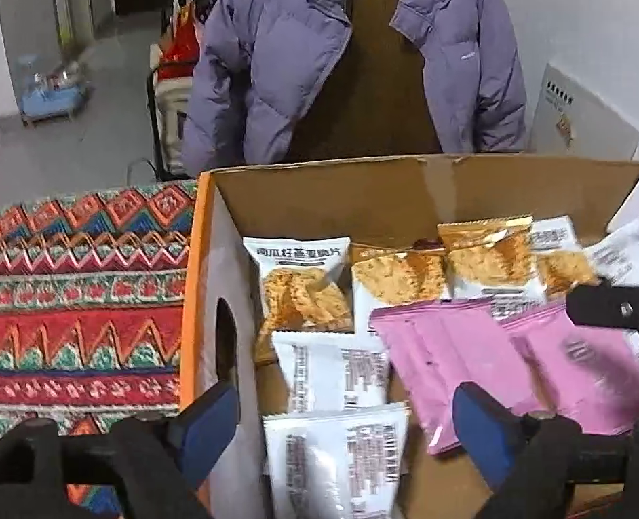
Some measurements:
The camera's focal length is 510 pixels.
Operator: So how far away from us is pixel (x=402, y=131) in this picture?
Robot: Approximately 101.3 centimetres
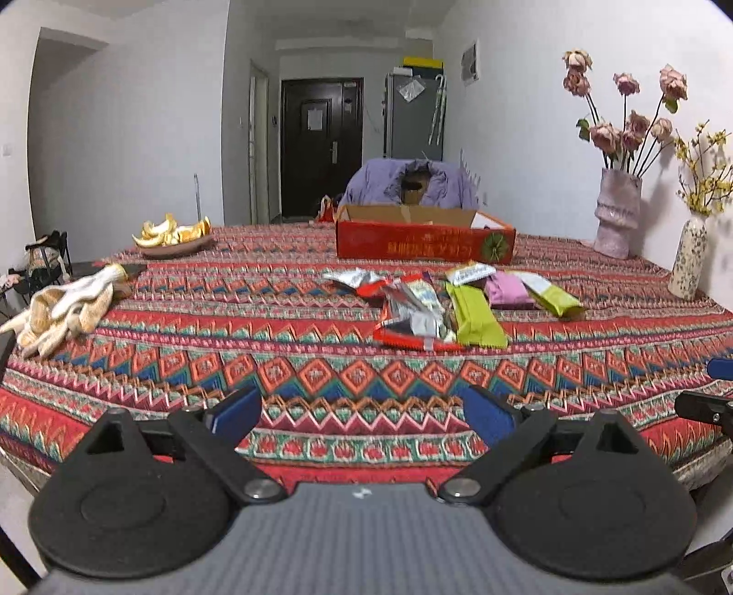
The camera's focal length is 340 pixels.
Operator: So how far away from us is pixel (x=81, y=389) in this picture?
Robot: Approximately 23.4 centimetres
